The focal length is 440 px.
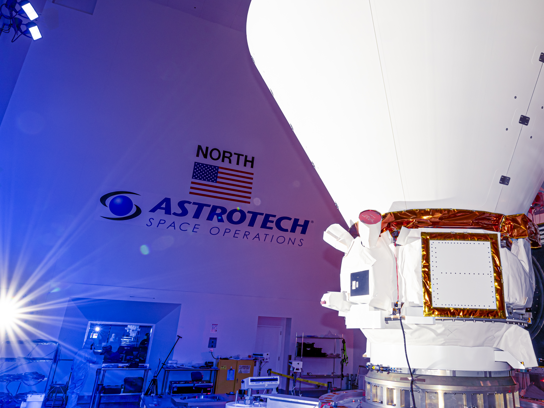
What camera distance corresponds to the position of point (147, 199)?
928 centimetres

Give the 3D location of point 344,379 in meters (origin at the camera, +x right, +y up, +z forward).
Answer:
(1.71, -3.91, 9.96)

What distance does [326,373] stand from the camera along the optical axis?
10140mm

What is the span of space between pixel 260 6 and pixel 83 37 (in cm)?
753

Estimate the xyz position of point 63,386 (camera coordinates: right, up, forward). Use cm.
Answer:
(-340, -304, 829)

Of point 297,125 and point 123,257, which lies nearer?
point 297,125

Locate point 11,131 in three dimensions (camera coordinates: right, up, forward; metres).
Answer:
(-4.42, 1.30, 8.33)

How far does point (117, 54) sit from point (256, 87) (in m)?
3.01

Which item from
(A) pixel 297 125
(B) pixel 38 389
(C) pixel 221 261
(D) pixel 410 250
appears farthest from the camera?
(C) pixel 221 261

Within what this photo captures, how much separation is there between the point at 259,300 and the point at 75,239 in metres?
3.75

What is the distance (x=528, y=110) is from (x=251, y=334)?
8.08 metres

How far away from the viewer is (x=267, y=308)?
9793 mm

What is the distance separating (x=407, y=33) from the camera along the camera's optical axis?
2.29 m

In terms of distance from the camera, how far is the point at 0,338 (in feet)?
27.1

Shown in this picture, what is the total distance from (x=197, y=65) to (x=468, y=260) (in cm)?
883

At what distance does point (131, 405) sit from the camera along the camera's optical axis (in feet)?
26.3

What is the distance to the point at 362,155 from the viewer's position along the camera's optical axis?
2610 mm

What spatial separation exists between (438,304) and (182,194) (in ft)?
25.5

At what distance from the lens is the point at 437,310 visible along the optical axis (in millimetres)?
2241

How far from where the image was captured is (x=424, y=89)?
233 cm

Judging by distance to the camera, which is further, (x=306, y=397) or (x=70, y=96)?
(x=70, y=96)

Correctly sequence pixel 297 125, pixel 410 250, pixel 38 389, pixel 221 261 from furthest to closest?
pixel 221 261 → pixel 38 389 → pixel 297 125 → pixel 410 250

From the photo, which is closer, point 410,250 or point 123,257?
point 410,250
